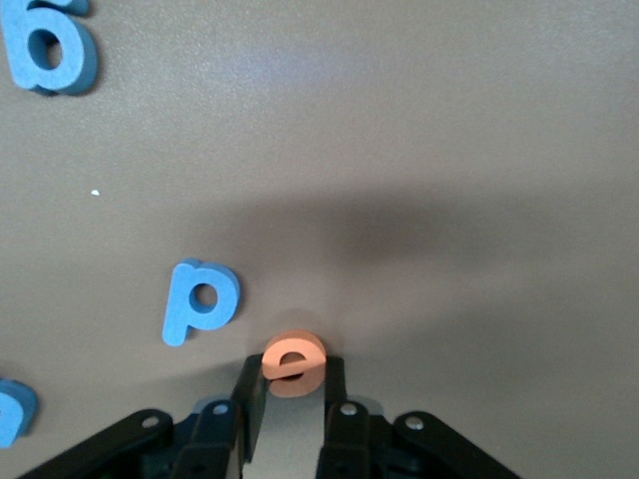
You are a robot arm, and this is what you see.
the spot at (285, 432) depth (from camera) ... 0.165 m
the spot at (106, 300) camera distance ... 0.149 m
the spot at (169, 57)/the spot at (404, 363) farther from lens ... the spot at (404, 363)
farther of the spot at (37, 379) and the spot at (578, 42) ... the spot at (37, 379)
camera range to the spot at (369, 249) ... 0.148 m
